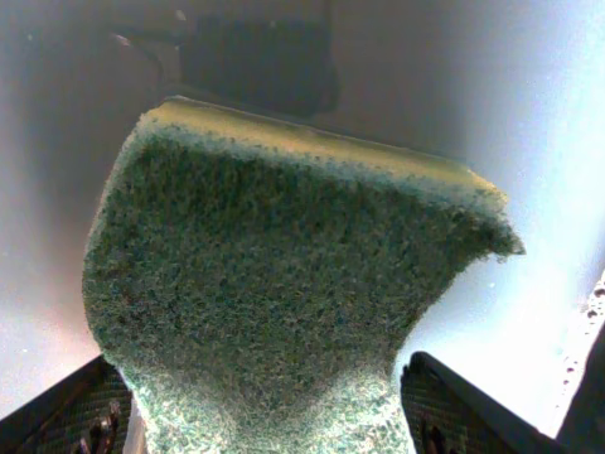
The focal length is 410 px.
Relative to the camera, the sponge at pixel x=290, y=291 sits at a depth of 7.4 centimeters.
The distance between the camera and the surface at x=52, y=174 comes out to 8.2 centimeters.
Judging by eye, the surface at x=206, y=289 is 7.2 centimeters from the camera.
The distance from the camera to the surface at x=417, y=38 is 8.3 centimeters.
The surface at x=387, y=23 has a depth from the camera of 8.1 centimeters.
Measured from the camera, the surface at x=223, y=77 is 8.0 centimeters away.
